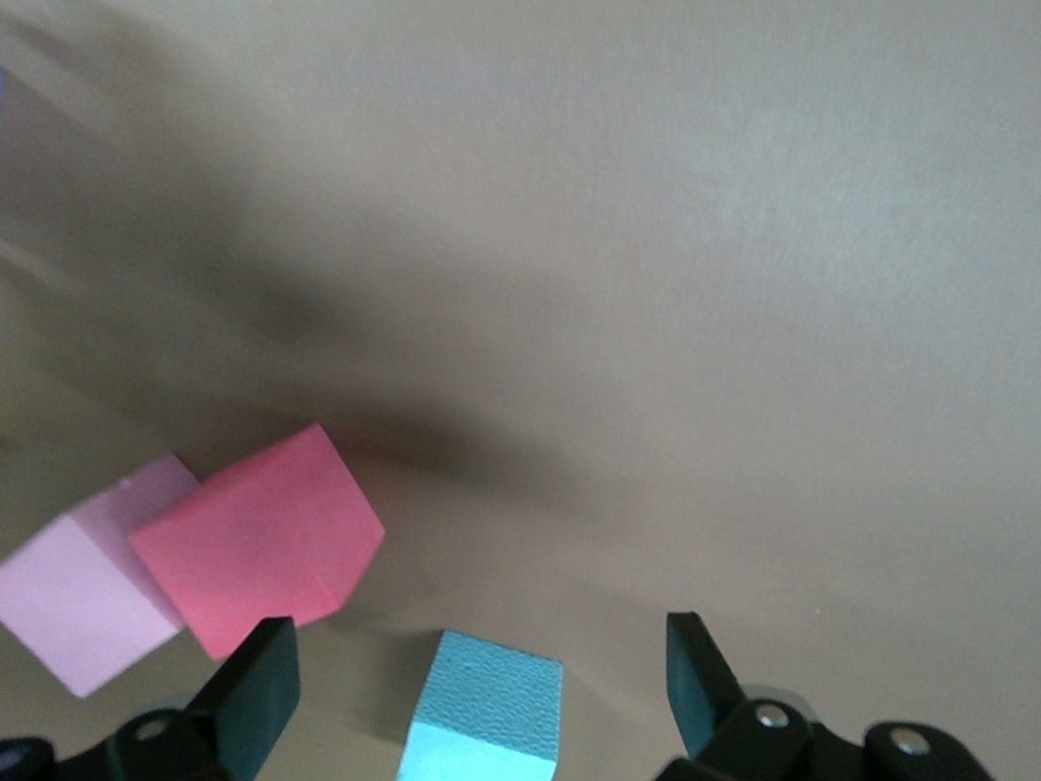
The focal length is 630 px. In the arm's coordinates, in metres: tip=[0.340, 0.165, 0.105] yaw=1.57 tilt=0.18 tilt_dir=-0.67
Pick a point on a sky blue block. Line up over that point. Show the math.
Sky blue block: at (483, 703)
Spot straight below the gripper: (524, 466)
Offset right in the image ≈ -0.014 m
Offset up in the image ≈ -0.091 m
Image right, in the arm's axes = (cos(yaw), sin(yaw)) = (cos(1.57), sin(1.57)) = (0.001, 1.000)
Image up, in the arm's axes = (-sin(yaw), cos(yaw)) = (-1.000, 0.001)
Move = offset right * image right + offset up * image up = -0.014 * (0.001, 1.000) + (-0.091) * (-1.000, 0.001) = (0.091, -0.014) m
Target = tip + move = (0.340, 0.165) + (0.091, -0.014) = (0.431, 0.151) m
Length of the move = sqrt(0.091^2 + (-0.014)^2) = 0.092 m
Lined up to begin with (within 0.02 m)? 0.092 >= 0.02, so no
